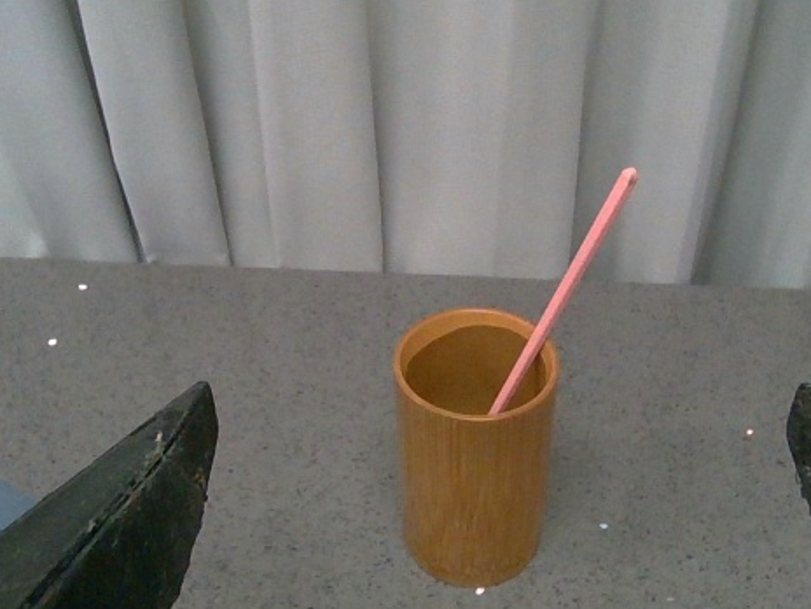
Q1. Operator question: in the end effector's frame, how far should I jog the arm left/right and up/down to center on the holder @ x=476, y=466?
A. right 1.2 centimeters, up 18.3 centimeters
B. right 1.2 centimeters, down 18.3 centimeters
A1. B

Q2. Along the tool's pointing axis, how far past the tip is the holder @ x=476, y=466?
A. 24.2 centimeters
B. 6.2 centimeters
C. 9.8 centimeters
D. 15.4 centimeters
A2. D

